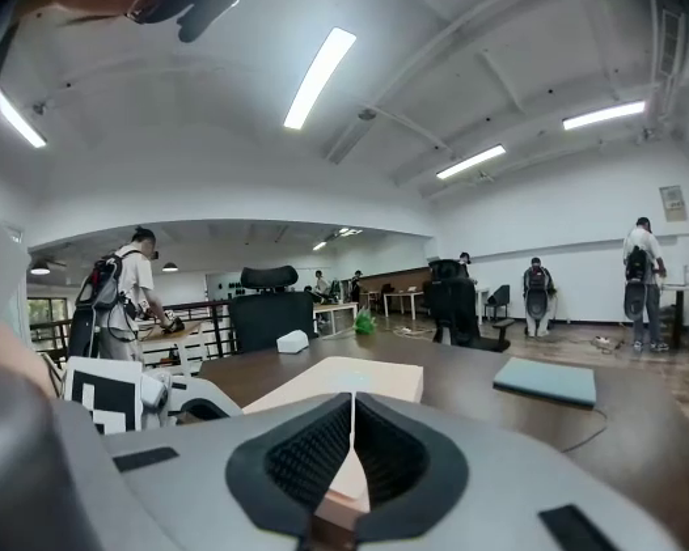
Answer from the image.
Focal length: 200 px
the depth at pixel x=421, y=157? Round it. 12 feet
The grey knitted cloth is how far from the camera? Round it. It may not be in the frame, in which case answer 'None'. None
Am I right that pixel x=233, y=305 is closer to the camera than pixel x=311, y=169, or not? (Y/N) Y
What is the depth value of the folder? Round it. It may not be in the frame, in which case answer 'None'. 1 foot
